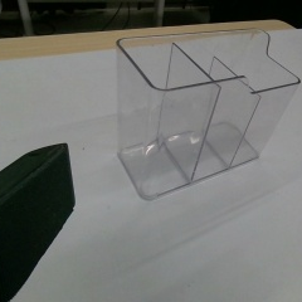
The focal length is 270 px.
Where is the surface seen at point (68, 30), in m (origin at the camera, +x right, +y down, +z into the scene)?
(-0.504, -0.747, 1.773)

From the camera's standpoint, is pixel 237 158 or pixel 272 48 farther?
pixel 272 48

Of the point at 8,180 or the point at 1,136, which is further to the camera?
the point at 1,136

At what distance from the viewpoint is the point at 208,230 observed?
0.20m

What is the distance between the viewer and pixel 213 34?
0.21 m

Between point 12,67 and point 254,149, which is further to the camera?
point 12,67

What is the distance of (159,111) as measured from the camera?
0.15m

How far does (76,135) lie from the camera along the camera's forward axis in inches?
10.09

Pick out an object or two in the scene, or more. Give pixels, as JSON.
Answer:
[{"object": "clear three-compartment acrylic holder", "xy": [204, 107]}]

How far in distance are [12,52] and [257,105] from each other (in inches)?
13.15

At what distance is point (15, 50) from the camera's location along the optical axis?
38.3cm

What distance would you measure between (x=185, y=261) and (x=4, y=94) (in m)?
0.23

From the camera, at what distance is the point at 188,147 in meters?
0.19

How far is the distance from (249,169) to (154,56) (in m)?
0.13

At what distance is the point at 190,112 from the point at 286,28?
542 mm

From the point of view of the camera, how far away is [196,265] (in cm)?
17.9

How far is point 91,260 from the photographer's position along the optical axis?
18.0 centimetres

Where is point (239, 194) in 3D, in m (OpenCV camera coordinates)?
(0.075, 0.037, 0.222)
